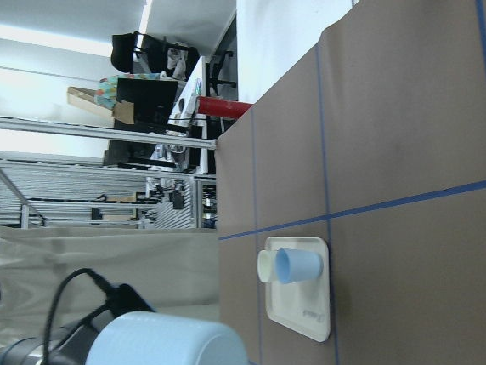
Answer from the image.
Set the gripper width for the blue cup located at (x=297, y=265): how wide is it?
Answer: Looks like 6.5 cm.
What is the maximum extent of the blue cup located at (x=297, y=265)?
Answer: It measures roughly 10.4 cm.
